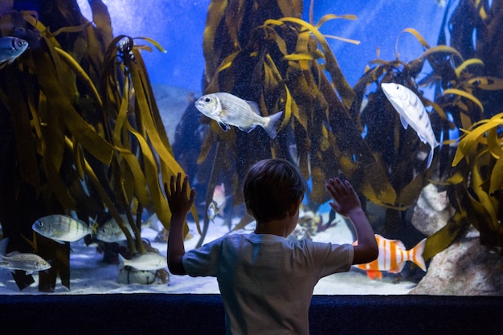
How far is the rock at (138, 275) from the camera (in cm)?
328.5
